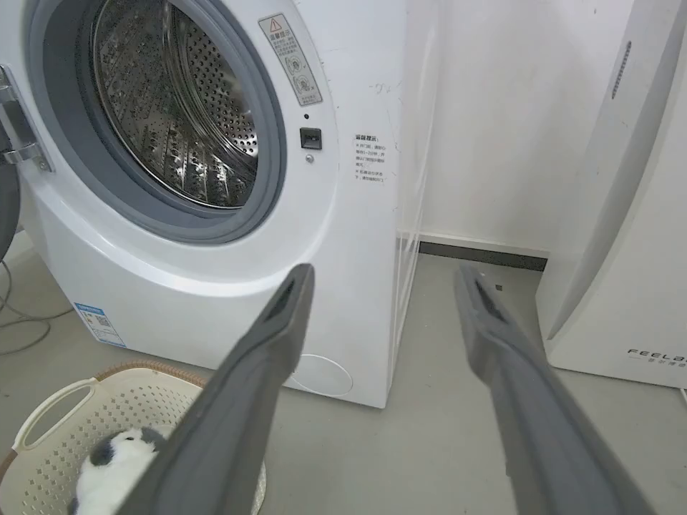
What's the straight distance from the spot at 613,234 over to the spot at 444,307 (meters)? I get 0.413 meters.
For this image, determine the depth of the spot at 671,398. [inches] I'd say 23.6 inches.
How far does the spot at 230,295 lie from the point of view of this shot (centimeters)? 54.0 centimeters from the camera.
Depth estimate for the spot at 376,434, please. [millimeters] The spot at 376,434 sits about 603 millimeters away.
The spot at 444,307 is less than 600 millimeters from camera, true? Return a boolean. False
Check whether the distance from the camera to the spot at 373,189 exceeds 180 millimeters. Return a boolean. True
